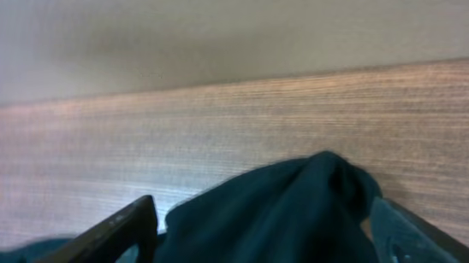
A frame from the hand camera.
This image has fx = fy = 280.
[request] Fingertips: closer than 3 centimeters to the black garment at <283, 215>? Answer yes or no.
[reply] No
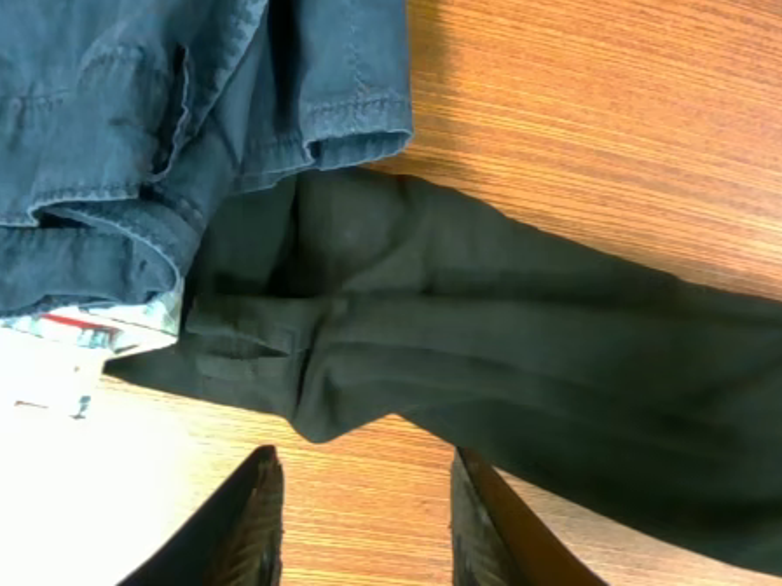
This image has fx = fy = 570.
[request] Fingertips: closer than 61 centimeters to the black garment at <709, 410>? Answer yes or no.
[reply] Yes
